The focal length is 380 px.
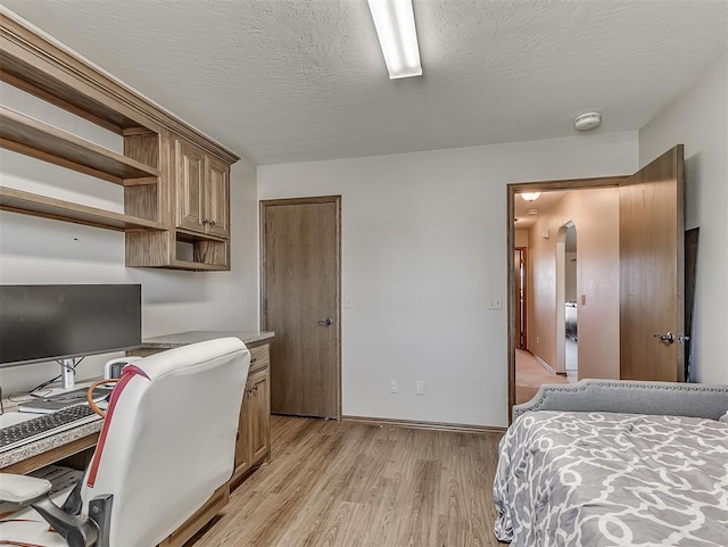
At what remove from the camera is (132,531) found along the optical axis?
105 centimetres

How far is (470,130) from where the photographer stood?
296 cm

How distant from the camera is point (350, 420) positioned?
11.8 feet

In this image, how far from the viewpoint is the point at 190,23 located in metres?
1.70

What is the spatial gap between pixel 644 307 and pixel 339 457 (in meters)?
2.34

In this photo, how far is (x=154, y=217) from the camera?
2.30 meters

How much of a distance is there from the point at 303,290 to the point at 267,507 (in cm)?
195

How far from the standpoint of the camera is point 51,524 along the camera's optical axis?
3.38 feet

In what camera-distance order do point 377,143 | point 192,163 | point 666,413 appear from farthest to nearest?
1. point 377,143
2. point 192,163
3. point 666,413

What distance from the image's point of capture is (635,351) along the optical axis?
2643 mm

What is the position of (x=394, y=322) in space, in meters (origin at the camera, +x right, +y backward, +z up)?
(0.28, -3.51, -0.45)

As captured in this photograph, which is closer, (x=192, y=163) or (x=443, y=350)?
(x=192, y=163)

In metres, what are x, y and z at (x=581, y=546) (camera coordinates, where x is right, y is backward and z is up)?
(0.59, -1.03, -0.74)

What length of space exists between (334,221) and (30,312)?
2433 mm

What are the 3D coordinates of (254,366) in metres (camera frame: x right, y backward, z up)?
(-0.72, -2.51, -0.61)

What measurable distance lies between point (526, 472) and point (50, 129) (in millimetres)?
2482

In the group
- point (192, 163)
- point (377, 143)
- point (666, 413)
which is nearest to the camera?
point (666, 413)

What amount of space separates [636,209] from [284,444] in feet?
10.4

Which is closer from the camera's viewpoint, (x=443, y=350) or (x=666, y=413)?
(x=666, y=413)

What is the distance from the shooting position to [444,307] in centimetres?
340

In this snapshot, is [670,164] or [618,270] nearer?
[670,164]

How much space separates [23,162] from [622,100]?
11.1 ft

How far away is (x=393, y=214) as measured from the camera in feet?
11.6
